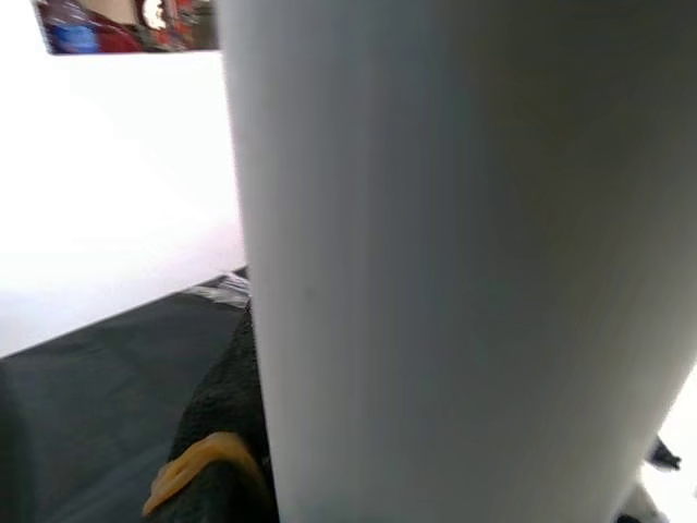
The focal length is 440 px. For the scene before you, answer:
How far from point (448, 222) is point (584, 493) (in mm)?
50

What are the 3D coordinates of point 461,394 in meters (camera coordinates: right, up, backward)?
(0.013, -0.016, -0.051)

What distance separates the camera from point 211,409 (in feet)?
0.213

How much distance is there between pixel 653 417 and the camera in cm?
6.1

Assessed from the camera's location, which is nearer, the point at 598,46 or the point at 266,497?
the point at 598,46

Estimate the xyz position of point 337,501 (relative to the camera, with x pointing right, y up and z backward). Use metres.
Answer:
(-0.002, -0.036, -0.063)

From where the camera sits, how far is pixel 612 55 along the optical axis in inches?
1.43

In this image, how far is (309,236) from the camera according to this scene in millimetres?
47

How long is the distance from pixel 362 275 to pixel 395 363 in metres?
0.011

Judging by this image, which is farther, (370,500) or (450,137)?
(370,500)

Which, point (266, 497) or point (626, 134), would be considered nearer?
point (626, 134)

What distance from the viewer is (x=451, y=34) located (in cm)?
3.6

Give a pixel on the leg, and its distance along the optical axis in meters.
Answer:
[467,263], 0.044 meters

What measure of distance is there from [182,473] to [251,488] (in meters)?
0.010

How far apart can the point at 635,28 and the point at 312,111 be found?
28 millimetres

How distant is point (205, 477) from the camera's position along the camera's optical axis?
6.1cm

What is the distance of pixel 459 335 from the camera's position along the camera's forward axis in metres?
0.048

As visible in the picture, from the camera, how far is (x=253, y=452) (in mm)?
64
